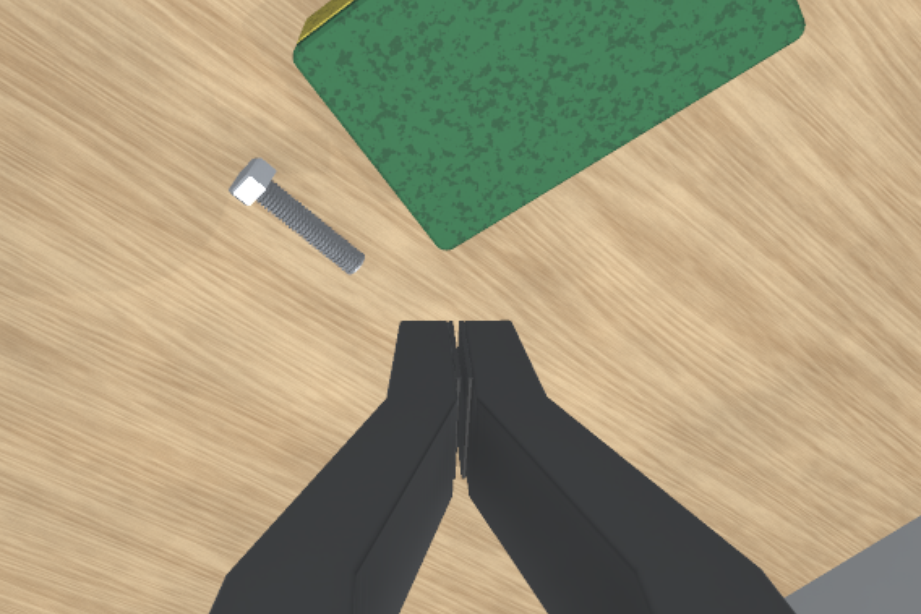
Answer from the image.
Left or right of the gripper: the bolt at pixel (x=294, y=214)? left
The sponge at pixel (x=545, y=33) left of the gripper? no
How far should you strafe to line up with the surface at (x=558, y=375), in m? right: 0.048
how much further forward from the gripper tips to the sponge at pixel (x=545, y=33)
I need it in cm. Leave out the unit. 6.7
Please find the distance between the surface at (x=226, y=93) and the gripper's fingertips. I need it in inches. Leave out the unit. 4.5
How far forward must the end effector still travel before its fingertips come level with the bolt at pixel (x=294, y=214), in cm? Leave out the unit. 9.1
